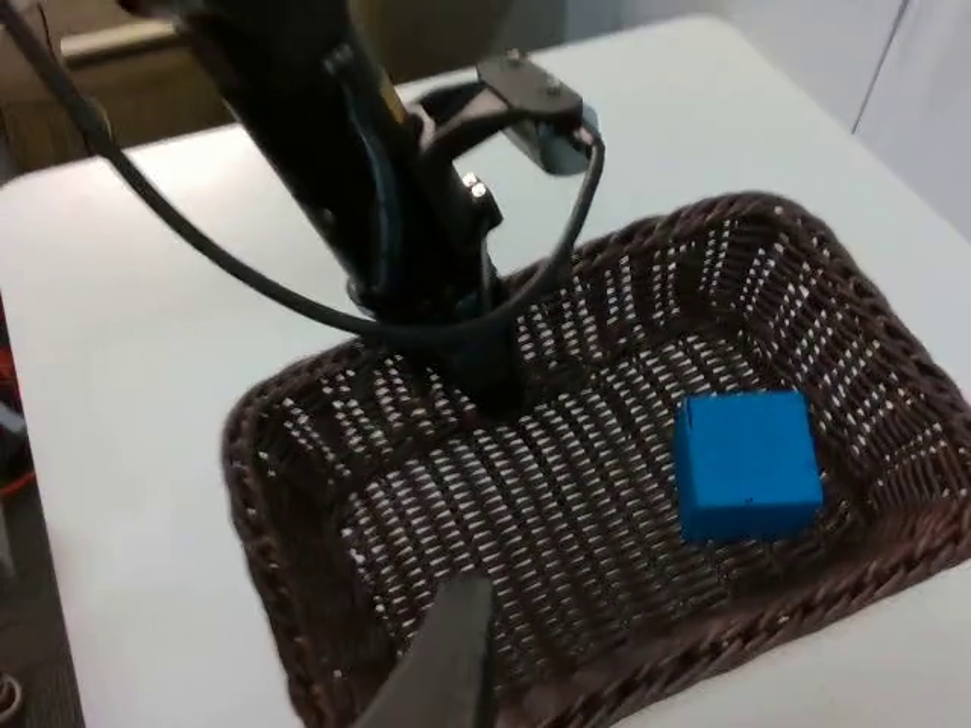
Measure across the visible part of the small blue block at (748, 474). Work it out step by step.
True size ≈ 7.8 cm
Edge pixels: (744, 395), (752, 537)
Apparent size = √((752 − 744)² + (537 − 395)²) = 142 px
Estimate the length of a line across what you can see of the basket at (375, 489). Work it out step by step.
True size ≈ 34.5 cm
Edge pixels: (271, 618), (923, 349)
Apparent size = √((923 − 271)² + (618 − 349)²) = 705 px
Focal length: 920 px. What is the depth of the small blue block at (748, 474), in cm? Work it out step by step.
Depth = focal length × true size / apparent size = 920 × 7.8 / 142 = 50.5 cm
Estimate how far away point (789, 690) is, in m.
0.506
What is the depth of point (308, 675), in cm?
37.9
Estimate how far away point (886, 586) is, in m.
0.385
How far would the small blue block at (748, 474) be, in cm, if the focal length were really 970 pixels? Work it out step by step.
Depth = focal length × true size / apparent size = 970 × 7.8 / 142 = 53.3 cm
